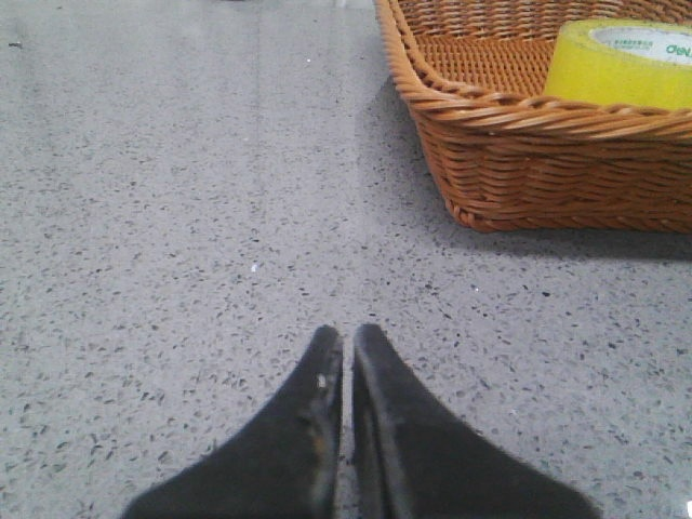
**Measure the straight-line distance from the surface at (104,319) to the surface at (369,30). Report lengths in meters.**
approximately 0.413 m

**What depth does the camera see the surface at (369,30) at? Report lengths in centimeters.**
approximately 51.4 cm

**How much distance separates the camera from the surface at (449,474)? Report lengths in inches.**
approximately 2.3 in

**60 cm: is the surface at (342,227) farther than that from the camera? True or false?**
false

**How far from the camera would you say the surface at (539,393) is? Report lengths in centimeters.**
approximately 16.8 cm

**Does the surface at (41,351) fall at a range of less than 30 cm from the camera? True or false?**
true

